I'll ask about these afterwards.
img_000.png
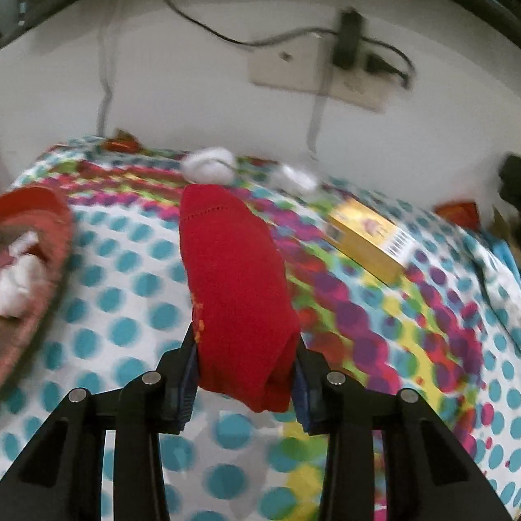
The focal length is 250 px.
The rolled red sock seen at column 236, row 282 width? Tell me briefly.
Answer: Close to 37 mm.
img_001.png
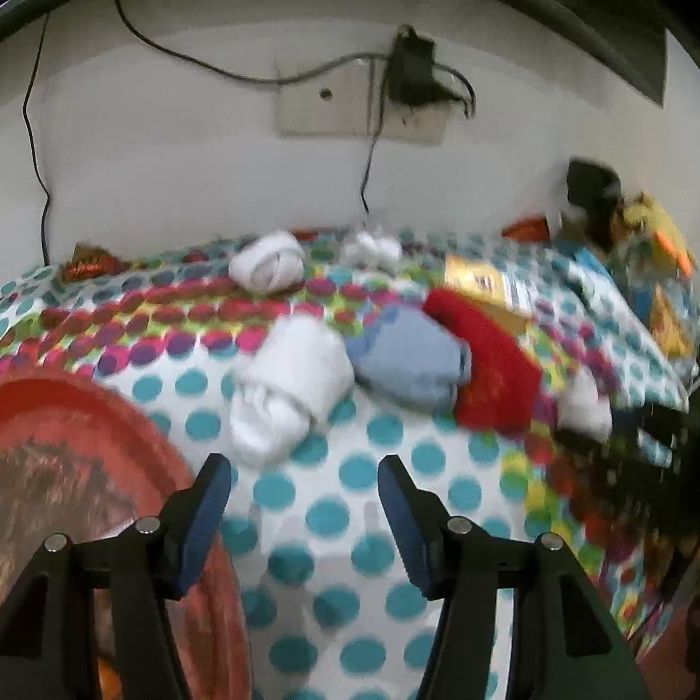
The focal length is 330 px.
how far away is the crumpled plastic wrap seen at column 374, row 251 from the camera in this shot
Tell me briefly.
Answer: Roughly 277 mm from the viewpoint.
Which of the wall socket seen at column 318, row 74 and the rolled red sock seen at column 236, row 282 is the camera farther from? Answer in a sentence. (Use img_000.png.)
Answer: The wall socket is further away.
